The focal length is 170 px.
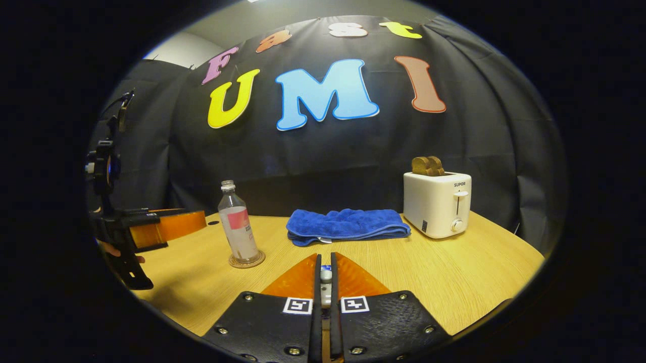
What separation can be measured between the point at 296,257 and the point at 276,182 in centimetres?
38.5

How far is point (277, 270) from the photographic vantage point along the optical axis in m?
0.250

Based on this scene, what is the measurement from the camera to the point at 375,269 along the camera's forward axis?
0.230 m

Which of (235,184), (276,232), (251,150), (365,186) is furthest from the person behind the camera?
(235,184)

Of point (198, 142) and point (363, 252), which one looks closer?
point (363, 252)

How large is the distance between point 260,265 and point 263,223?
332 mm

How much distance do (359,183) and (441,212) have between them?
30.6 centimetres

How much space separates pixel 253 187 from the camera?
2.138 feet

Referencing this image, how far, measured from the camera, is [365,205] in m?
0.557

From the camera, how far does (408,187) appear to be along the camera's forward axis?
0.447 m

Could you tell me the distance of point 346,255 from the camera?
0.297 m

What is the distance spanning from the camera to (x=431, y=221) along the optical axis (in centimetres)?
29.5

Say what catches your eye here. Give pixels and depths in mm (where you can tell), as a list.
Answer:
- toaster (437, 204): 282 mm
- towel (347, 224): 412 mm
- table (454, 282)

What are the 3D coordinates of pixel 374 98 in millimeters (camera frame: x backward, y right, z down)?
(-498, 177, -335)

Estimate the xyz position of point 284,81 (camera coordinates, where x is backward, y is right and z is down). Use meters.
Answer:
(-0.554, -0.150, -0.467)

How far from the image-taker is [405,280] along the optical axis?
0.599ft

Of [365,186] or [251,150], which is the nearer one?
[365,186]

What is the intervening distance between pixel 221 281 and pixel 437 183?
1.509 ft
